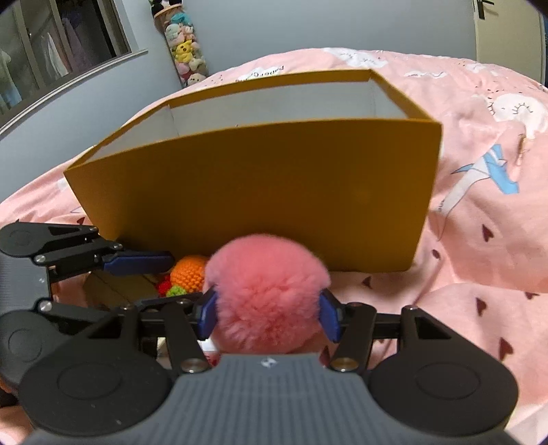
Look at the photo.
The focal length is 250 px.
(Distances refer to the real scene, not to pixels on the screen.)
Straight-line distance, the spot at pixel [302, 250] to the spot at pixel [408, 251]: 8.5 centimetres.
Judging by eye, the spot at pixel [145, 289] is 19.1 centimetres from the camera.
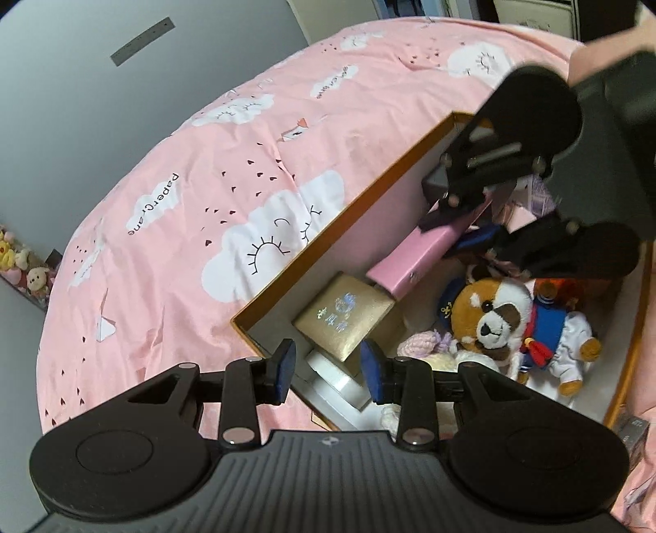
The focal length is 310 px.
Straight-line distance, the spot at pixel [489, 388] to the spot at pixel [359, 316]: 12.7 centimetres.
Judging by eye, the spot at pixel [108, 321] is 38.9 centimetres from the camera.
